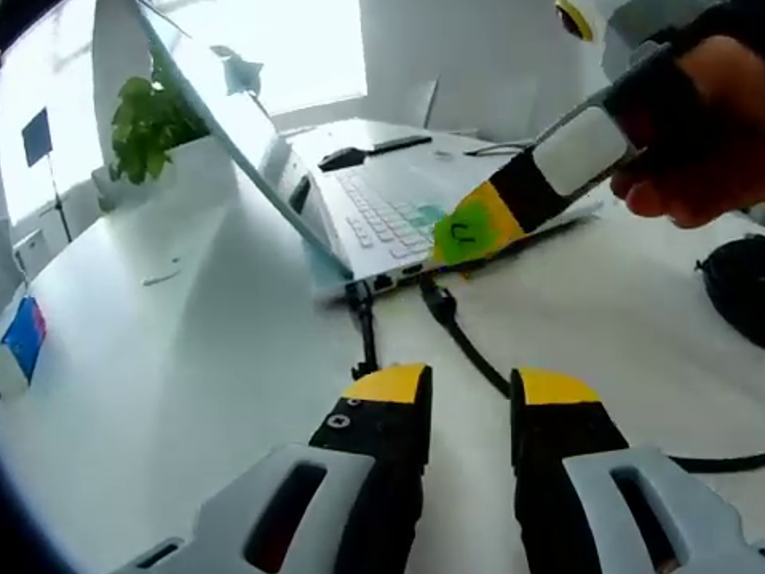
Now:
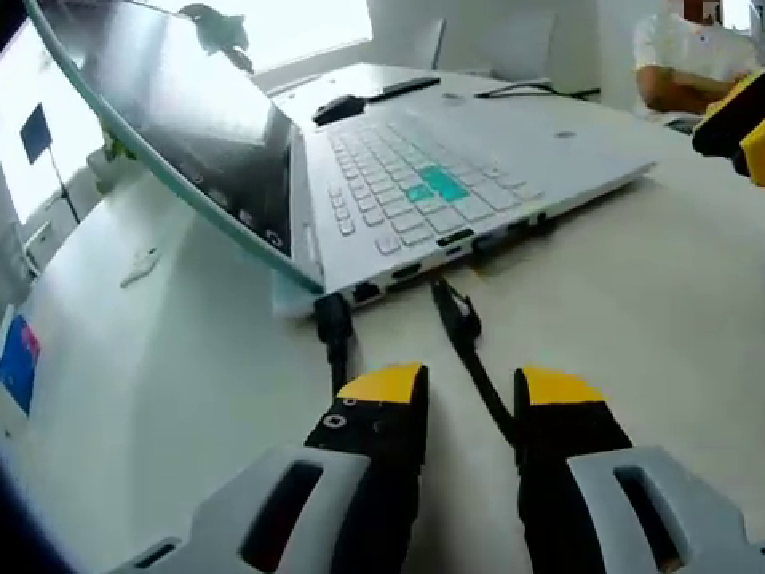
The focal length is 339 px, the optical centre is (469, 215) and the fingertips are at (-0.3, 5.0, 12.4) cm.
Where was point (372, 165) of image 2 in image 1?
[380, 202]
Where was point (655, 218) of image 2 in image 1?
[599, 241]
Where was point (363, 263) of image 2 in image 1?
[382, 263]
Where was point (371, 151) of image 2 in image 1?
[377, 192]
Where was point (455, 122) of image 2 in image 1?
[447, 174]
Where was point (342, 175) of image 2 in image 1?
[356, 208]
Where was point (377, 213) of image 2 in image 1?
[388, 233]
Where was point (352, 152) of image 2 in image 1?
[361, 193]
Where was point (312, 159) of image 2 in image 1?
[327, 195]
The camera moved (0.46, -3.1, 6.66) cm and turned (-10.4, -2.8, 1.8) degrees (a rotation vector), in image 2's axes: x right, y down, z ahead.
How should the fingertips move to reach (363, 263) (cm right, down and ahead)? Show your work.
Same point in image 1: (382, 263)
Lens distortion: small
With the camera's turn undone = (382, 263) rotated by (10.4, 2.8, -1.8) degrees = (401, 203)
Shift in y = 203 - 263 = -60 px
Pixels from centre = 203 - 215 = -12 px
Depth = (focal length * move down - pixels from centre * move ahead) / shift = (339 * (-3.1) - (-12) * 6.66) / (-60) = (-1050.9 - (-79.92)) / (-60) = -970.98 / (-60) = 16.2 cm
Right of the camera ~ -5.3 cm
Down from the camera ~ 2.4 cm
Offset = (right, down, depth) - fingertips = (-5.3, 2.4, 16.2) - (-0.3, 5.0, 12.4) = (-5.0, -2.6, 3.8) cm
Between the fingers? no
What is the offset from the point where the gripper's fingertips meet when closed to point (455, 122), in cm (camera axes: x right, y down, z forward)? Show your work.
Same point in image 1: (447, 174)
Lens distortion: too large to triangulate
Depth by eye ~ 34.7 cm
Right of the camera ~ -1.4 cm
Down from the camera ~ -9.7 cm
Offset = (right, down, depth) - fingertips = (-1.4, -9.7, 34.7) - (-0.3, 5.0, 12.4) = (-1.1, -14.7, 22.3) cm
Between the fingers? no
